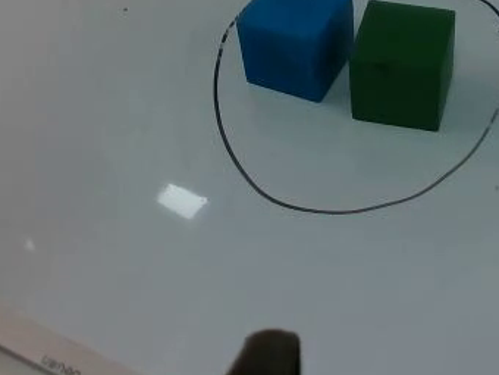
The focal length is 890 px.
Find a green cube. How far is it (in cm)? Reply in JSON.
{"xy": [402, 63], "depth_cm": 46.8}
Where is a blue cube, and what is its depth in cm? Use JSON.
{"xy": [294, 36], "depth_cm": 48.7}
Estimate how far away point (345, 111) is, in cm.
51.7
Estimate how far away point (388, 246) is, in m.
0.454
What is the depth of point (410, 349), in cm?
41.5
